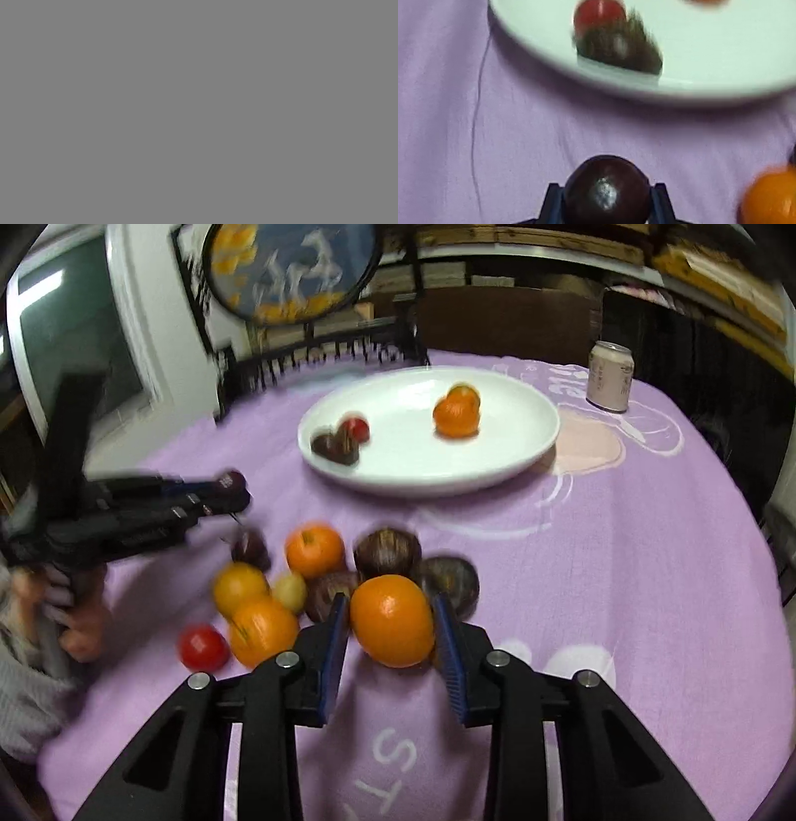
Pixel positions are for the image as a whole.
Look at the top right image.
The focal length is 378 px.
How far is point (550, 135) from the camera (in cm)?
19.0
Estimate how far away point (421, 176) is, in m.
0.17
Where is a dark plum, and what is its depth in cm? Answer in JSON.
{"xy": [607, 211], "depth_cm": 10.4}
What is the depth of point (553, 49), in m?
0.18
